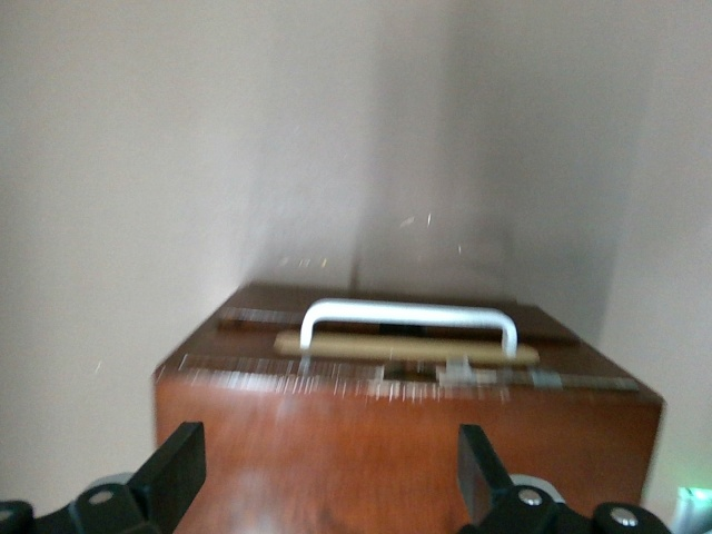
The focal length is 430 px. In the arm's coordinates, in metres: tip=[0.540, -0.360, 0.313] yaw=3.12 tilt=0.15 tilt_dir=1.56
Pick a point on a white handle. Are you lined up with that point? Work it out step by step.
White handle: pixel (329, 308)
Where the gripper would land: (345, 304)
Offset right in the picture ≈ -0.012 m
Offset up in the picture ≈ -0.003 m
Picture right, in the arm's axes = (cos(yaw), sin(yaw)) = (cos(3.12), sin(3.12)) = (-1.000, 0.022)
Picture up, in the arm's axes = (-sin(yaw), cos(yaw)) = (-0.022, -1.000)
Move = offset right × picture right + offset up × picture up = -0.012 × (-1.000, 0.022) + (-0.003) × (-0.022, -1.000) = (0.012, 0.003) m
New position = tip + move = (0.540, -0.360) + (0.012, 0.003) = (0.552, -0.357) m
Distance to move = √(0.012² + 0.003²) = 0.012 m
Lined up (within 0.02 m)? 0.012 < 0.02, so yes
